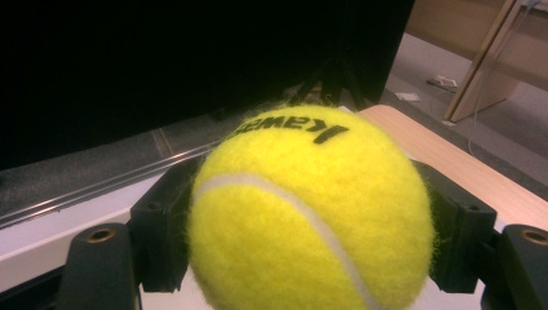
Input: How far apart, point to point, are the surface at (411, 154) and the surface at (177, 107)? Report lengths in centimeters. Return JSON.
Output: {"estimate_cm": 104.2}
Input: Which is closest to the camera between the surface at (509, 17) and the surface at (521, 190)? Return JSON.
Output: {"estimate": "surface at (521, 190)"}
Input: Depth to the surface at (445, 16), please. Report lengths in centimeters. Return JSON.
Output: {"estimate_cm": 140.0}
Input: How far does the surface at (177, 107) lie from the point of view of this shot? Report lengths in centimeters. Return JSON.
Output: {"estimate_cm": 121.2}
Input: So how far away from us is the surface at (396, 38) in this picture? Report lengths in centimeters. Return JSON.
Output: {"estimate_cm": 110.1}
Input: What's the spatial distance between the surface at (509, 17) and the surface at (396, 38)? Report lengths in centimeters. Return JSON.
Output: {"estimate_cm": 53.5}
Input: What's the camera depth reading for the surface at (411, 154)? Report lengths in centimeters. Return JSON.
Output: {"estimate_cm": 38.7}
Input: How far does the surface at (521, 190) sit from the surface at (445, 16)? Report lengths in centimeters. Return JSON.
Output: {"estimate_cm": 140.1}
